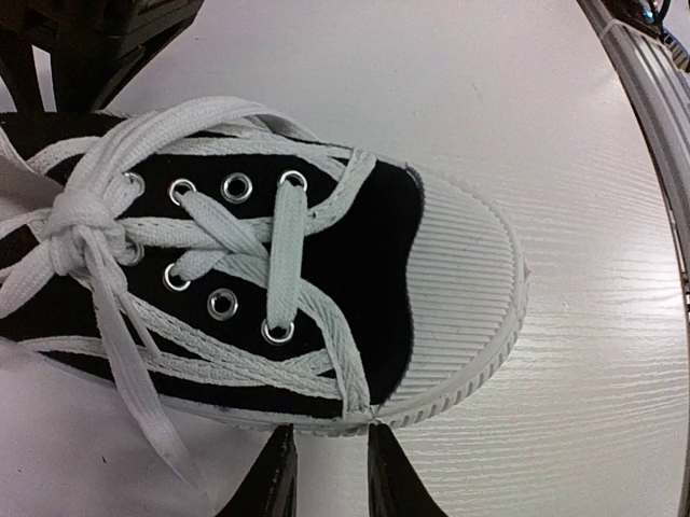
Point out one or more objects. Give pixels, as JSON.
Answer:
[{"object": "rail", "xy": [647, 75]}]

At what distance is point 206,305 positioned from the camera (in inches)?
3.46

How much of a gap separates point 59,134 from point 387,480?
0.120m

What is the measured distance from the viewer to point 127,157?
0.079m

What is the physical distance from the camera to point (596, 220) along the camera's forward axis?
16.5cm

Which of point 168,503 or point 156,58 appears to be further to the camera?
point 156,58

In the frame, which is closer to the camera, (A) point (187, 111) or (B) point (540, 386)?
(A) point (187, 111)

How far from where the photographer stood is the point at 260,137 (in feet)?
0.329

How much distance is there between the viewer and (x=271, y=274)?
92 mm

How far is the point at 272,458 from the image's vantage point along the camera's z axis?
7.4 cm

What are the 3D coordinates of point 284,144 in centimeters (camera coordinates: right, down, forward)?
(-1.4, -3.1, 10.1)

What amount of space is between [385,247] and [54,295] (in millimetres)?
94

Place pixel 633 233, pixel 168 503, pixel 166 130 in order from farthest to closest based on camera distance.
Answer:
pixel 633 233 → pixel 168 503 → pixel 166 130

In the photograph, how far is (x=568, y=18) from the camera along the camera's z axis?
237 millimetres

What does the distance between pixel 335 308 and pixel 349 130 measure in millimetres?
101

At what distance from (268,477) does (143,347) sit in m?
0.045

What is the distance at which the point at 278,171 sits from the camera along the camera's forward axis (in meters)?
0.099

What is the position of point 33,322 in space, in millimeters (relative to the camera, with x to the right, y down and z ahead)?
(-86, 20, 80)
